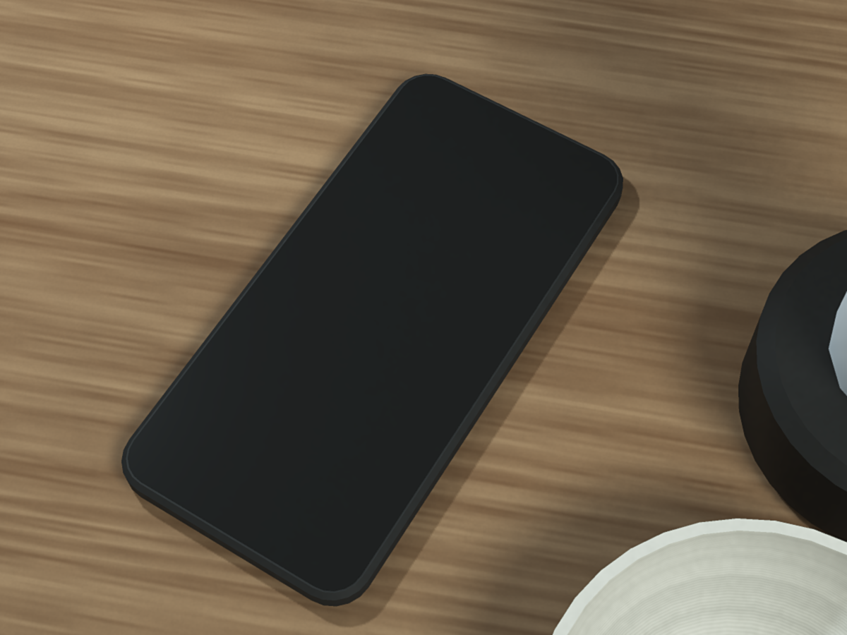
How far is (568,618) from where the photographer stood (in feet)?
1.139

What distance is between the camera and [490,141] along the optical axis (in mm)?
442

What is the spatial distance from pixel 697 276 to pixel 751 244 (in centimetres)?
1.9

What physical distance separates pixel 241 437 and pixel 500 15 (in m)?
0.165

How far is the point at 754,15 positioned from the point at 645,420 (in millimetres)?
146

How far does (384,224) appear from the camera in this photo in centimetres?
42.9

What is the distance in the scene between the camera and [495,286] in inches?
16.51

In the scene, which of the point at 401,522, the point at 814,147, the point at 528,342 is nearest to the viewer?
the point at 401,522

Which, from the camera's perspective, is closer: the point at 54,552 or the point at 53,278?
the point at 54,552

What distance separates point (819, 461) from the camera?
1.205 feet

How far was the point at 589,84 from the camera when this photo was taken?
46.2 cm

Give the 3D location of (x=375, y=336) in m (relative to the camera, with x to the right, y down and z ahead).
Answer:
(-0.013, 0.005, 0.412)

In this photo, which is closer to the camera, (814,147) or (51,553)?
(51,553)

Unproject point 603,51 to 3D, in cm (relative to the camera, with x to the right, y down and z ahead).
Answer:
(5.6, -8.3, 46.8)

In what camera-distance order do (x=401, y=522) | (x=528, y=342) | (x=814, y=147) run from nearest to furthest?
(x=401, y=522)
(x=528, y=342)
(x=814, y=147)

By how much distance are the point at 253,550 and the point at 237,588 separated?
12 mm

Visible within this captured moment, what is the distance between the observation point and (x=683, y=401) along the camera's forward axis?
411 mm

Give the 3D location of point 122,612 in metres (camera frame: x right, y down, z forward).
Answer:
(-0.077, 0.076, 0.385)

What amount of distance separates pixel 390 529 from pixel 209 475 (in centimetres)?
5.0

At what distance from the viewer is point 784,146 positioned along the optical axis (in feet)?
1.477

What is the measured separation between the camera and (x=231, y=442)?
0.398 meters

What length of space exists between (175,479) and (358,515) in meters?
0.049
